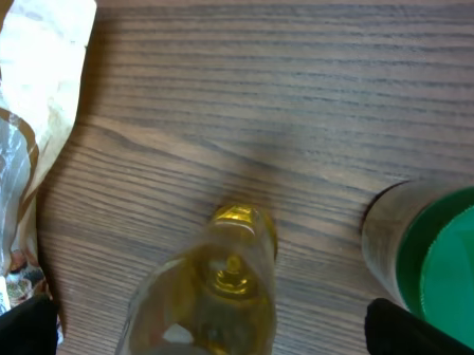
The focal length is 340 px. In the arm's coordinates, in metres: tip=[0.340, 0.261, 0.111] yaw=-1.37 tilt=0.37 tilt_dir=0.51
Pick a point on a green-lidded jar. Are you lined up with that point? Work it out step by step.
Green-lidded jar: pixel (461, 243)
Where the gripper would land: (243, 231)
Offset right in the picture ≈ 0.080 m
Offset up in the picture ≈ 0.015 m, after correcting for the viewing angle (in raw pixels, the point is below the landing spot)
Picture right, in the arm's axes = (cos(yaw), sin(yaw)) = (cos(-1.37), sin(-1.37)) = (0.199, -0.980)
Picture up, in the arm's axes = (-sin(yaw), cos(yaw)) = (0.980, 0.199)
Move = offset right * picture right + offset up * picture up = 0.080 * (0.199, -0.980) + 0.015 * (0.980, 0.199) = (0.031, -0.075) m
Goal = tip + move = (0.340, 0.261) + (0.031, -0.075) = (0.371, 0.186) m
Length of the move = sqrt(0.031^2 + (-0.075)^2) = 0.081 m
Lined up (within 0.02 m)? 0.081 >= 0.02, so no
